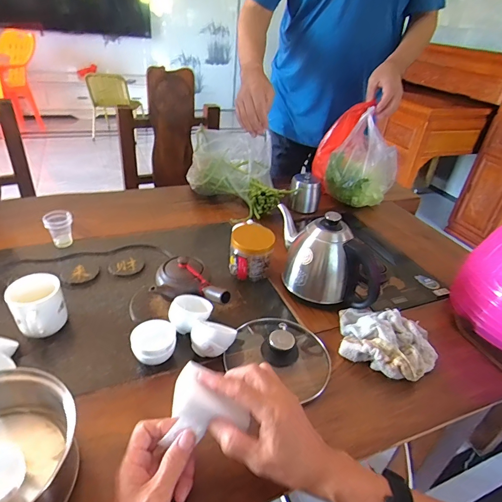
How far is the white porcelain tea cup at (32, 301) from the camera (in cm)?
55.2
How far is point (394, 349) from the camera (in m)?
0.55
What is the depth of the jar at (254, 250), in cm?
72.4
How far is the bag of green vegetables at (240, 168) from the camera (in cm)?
95.7
